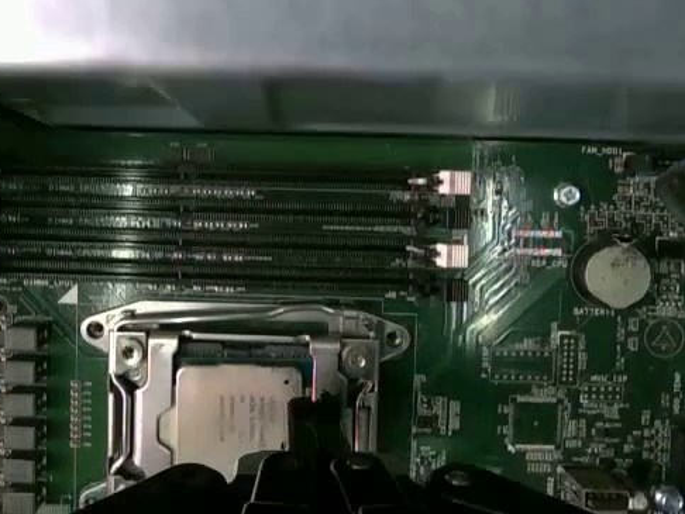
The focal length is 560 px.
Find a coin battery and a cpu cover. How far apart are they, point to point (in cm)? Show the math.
Coin battery: at (611, 276), depth ≈ 16.7 cm
Cpu cover: at (138, 399), depth ≈ 17.0 cm
Difference across the image ≈ 14.8 cm
Depth difference = 17.0 - 16.7 = 0.3 cm
Distance = sqrt(difference across the image^2 + depth difference^2) = sqrt(14.8^2 + 0.3^2) = 14.8 cm
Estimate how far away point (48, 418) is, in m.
0.177
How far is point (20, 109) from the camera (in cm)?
16.6
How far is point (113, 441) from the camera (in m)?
0.172
